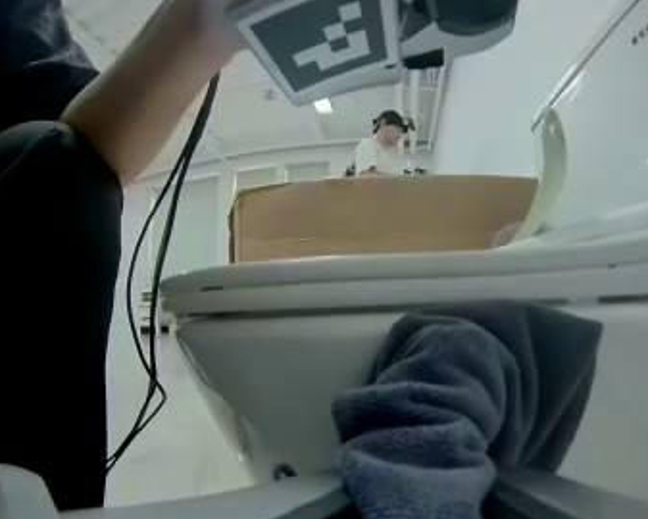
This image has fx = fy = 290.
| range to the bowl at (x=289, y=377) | 0.130 meters |
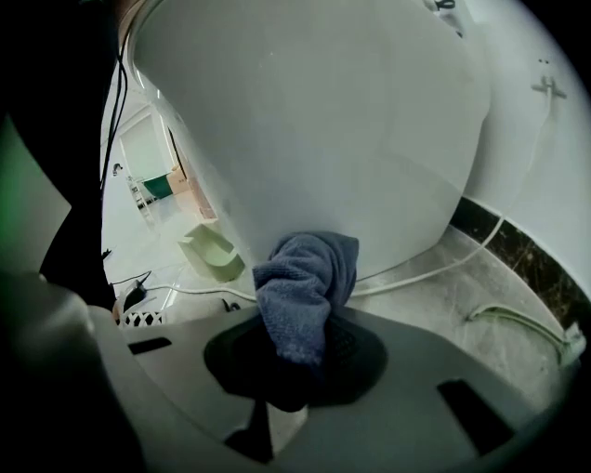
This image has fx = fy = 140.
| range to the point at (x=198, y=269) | 0.283 meters |
